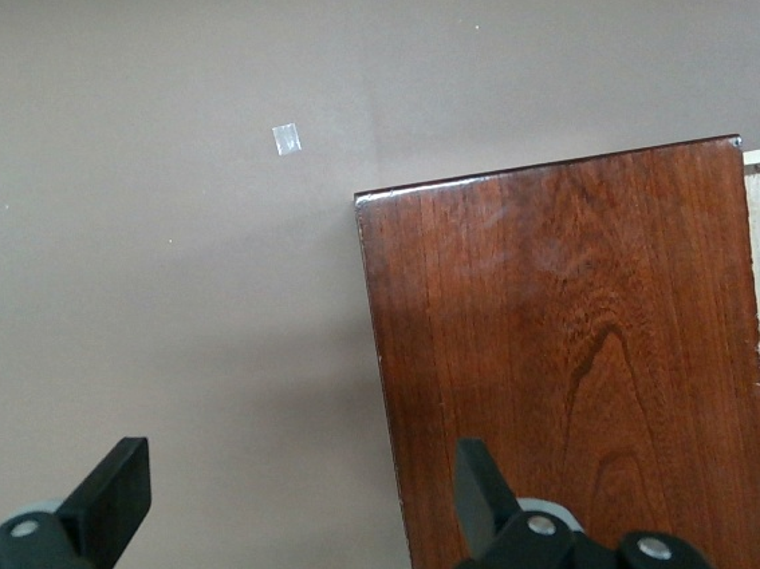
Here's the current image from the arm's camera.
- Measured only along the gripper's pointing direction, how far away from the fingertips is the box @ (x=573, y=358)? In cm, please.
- Around 18.3 cm forward.
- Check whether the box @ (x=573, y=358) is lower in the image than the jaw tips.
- No.
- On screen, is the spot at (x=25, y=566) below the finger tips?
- Yes.
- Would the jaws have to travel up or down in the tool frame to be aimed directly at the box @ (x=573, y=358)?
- Move the gripper down.
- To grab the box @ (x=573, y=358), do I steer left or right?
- It's right for the box @ (x=573, y=358).
